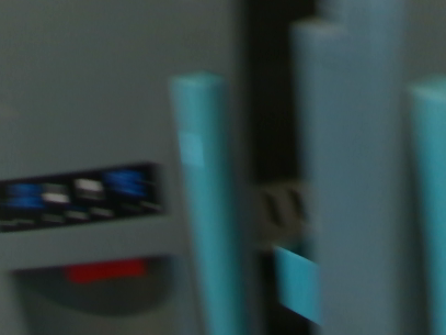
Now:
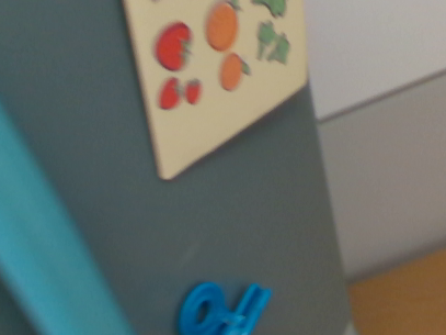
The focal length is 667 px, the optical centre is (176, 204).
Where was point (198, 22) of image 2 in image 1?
out of view
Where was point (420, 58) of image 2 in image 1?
out of view
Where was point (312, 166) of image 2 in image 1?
out of view
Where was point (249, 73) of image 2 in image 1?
out of view
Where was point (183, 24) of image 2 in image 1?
out of view
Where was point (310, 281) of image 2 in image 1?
out of view
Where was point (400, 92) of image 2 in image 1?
out of view
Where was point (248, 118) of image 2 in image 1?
out of view
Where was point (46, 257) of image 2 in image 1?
out of view
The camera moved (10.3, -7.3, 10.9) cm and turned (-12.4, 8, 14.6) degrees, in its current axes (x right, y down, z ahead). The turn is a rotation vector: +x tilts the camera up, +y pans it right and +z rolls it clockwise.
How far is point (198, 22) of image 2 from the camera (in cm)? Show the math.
In image 1: out of view, so can't triangulate
Depth by eye ≈ 21.6 cm
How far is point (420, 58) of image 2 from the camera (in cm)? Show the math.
In image 1: out of view, so can't triangulate
Depth by eye ≈ 55.9 cm
